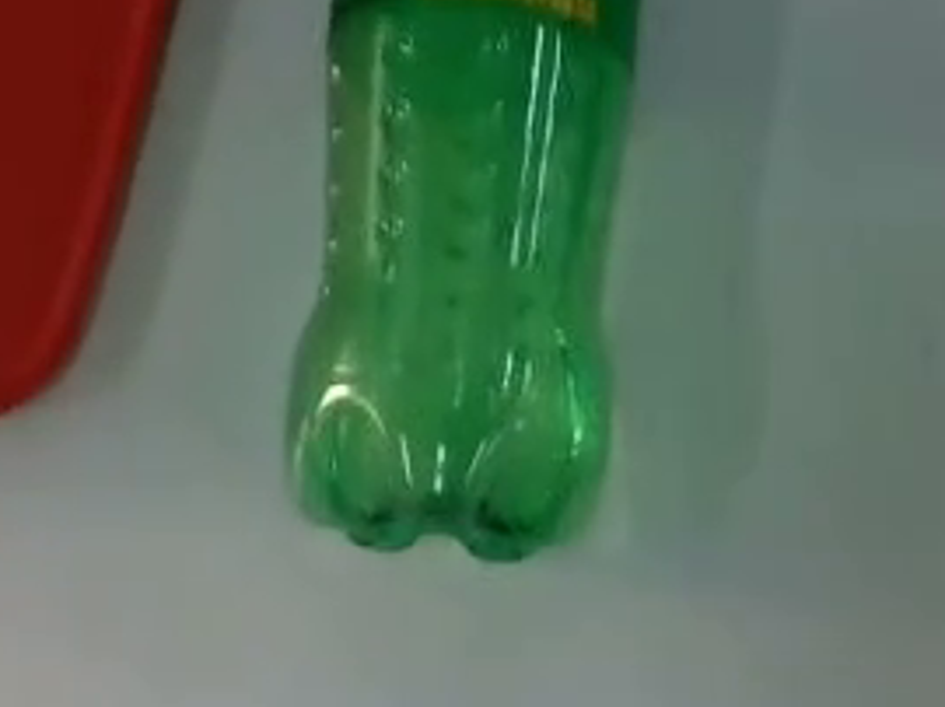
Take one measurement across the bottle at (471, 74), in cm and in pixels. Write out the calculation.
Physical span ≈ 5.9 cm
Opposite edges: (331, 64), (632, 87)
Apparent span = √((632 − 331)² + (87 − 64)²) = 302 px
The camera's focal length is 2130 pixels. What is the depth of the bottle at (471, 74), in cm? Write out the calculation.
Distance = focal length × physical span ÷ apparent span = 2130 × 5.9 ÷ 302 = 41.6 cm
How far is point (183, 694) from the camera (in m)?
0.435
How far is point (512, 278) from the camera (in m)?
0.402
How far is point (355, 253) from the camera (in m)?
0.408
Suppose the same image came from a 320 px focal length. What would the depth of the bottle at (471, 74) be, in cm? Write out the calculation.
Distance = focal length × physical span ÷ apparent span = 320 × 5.9 ÷ 302 = 6.3 cm
